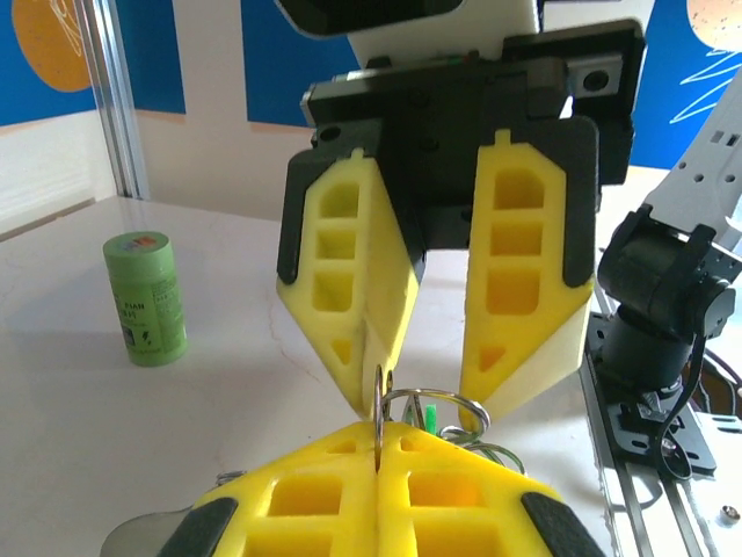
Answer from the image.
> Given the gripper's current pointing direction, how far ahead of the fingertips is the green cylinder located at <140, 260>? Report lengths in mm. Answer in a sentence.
The forward offset of the green cylinder located at <140, 260> from the gripper's fingertips along the tool axis is 248 mm.
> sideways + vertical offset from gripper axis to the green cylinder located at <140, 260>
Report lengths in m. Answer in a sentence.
To center the green cylinder located at <140, 260> on the tool axis, the gripper moves 0.180 m to the left and 0.066 m down.
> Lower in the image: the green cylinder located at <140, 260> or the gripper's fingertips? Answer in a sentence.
In the image, the gripper's fingertips appear lower than the green cylinder located at <140, 260>.
